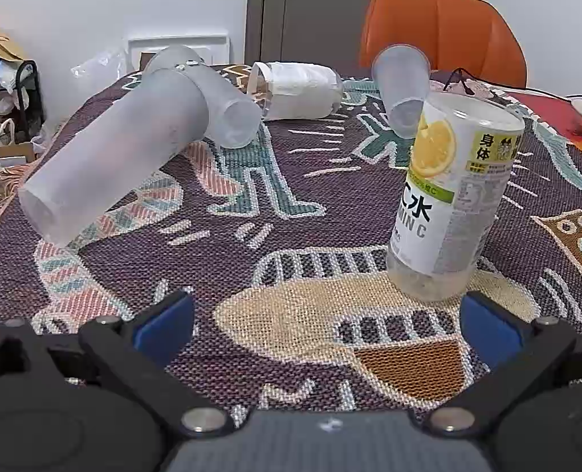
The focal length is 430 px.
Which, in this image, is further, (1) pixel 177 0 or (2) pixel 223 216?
(1) pixel 177 0

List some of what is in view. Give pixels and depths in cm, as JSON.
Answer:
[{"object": "patterned tablecloth", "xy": [277, 213], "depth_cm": 34.2}, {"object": "orange chair", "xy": [442, 34], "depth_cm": 92.4}, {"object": "white-wrapped jar", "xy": [300, 91], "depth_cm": 45.3}, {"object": "lemon label", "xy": [451, 202], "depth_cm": 22.2}]

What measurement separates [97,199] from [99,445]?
0.924 feet

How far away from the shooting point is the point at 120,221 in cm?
32.0

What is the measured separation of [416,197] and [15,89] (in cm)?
178.8

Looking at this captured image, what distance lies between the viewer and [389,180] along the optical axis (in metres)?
0.394

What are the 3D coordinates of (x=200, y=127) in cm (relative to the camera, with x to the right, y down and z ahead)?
(-8.5, -10.0, 38.2)

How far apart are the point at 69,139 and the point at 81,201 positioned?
0.634 ft

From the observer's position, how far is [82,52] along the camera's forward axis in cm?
158.5

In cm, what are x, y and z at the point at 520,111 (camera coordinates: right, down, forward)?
(34.5, -18.3, 55.2)

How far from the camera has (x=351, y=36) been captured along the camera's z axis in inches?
68.77

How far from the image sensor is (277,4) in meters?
1.612

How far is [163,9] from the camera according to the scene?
1.557 meters

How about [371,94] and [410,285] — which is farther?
[371,94]

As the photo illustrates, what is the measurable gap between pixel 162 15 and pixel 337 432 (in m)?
1.876

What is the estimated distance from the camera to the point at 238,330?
0.809ft

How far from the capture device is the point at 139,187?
35.9cm

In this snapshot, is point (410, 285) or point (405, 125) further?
point (405, 125)
